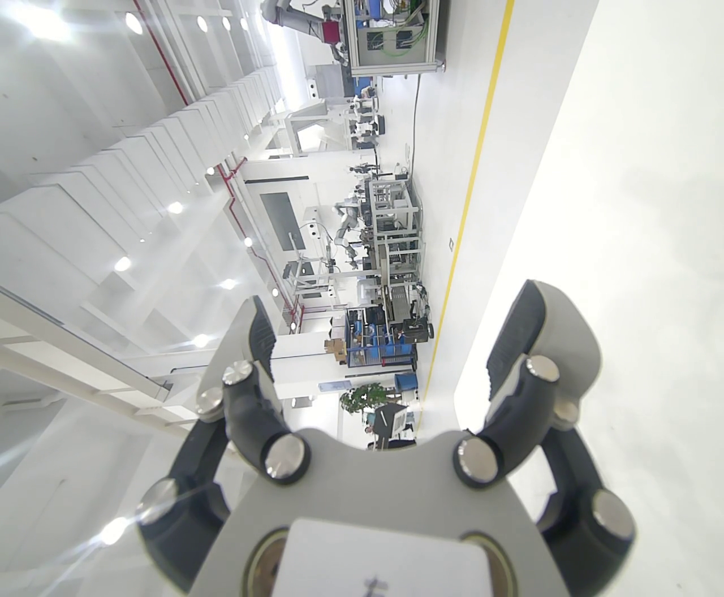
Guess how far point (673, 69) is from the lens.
about 17.6 centimetres
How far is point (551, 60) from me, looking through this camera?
about 122.2 centimetres
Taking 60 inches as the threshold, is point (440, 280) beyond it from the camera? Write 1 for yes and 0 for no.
1
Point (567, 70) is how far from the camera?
about 114.3 centimetres
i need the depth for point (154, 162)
about 337.8 centimetres
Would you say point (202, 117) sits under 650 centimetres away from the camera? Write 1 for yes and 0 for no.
1
